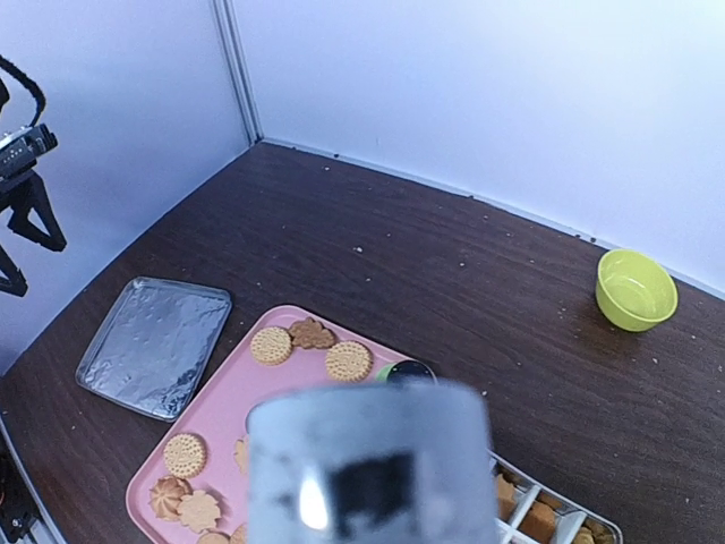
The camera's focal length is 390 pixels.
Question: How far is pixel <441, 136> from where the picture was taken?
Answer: It's 22.3 in away.

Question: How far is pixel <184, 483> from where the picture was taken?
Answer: It's 12.2 in away.

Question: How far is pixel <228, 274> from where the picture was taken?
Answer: It's 19.9 in away.

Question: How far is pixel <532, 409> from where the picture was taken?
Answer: It's 13.8 in away.

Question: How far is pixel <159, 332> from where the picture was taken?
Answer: It's 17.4 in away.

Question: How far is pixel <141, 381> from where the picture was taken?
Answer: It's 15.6 in away.

